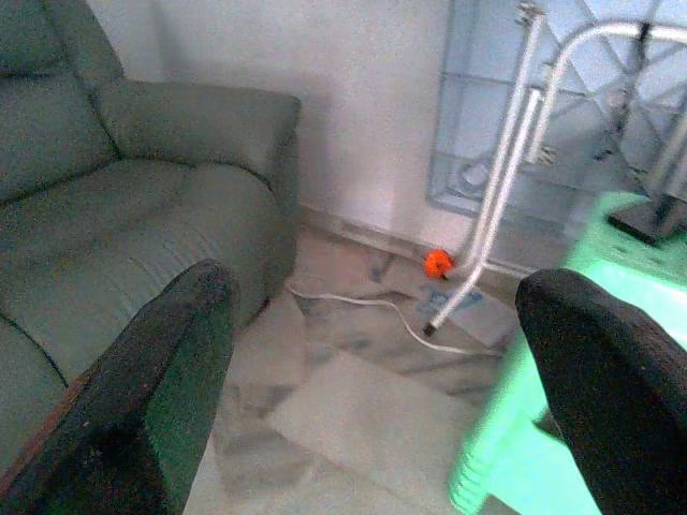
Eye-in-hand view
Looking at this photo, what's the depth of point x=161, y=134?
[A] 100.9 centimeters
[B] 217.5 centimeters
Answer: A
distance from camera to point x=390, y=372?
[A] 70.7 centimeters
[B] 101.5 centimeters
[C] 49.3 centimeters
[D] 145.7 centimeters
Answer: B
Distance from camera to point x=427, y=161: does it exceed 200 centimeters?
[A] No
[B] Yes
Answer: A
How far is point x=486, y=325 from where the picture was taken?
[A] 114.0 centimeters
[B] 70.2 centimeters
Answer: A
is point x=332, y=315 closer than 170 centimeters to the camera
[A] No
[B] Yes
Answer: B
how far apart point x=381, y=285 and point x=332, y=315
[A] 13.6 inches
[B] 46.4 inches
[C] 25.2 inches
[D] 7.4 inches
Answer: D
